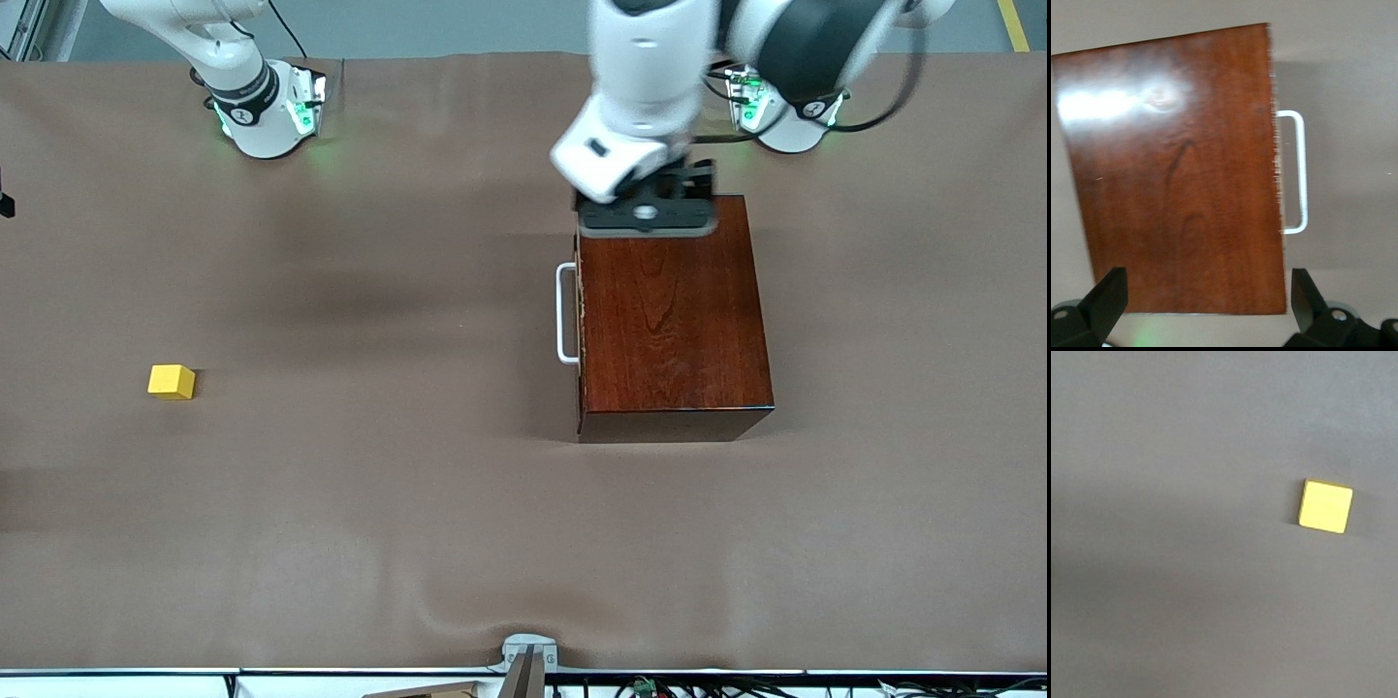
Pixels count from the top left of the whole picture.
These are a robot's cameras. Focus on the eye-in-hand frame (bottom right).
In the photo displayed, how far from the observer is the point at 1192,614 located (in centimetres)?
65.9

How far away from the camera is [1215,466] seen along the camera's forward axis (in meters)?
0.627

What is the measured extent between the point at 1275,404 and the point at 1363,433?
4.14 inches

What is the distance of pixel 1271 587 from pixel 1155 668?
180mm

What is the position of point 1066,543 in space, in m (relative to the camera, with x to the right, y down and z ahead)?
(-0.188, 0.023, 0.665)

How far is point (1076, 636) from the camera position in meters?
0.683

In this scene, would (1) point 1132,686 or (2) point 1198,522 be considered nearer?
(2) point 1198,522

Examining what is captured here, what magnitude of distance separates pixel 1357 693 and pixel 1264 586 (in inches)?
7.07

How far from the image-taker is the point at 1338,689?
65.1cm

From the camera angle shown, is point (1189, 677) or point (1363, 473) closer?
point (1363, 473)

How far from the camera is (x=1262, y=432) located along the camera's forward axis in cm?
61.4

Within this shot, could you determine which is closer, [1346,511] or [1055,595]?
[1346,511]

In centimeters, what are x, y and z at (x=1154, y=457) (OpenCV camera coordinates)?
(-8.0, -7.7, 63.5)

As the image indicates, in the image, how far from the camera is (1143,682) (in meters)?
0.682

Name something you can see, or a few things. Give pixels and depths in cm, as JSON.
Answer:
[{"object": "block", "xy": [1325, 507], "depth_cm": 57.4}]

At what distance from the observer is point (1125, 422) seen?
63.2 cm

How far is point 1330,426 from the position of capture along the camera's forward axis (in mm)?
603

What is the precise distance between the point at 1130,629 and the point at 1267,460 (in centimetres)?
26.7
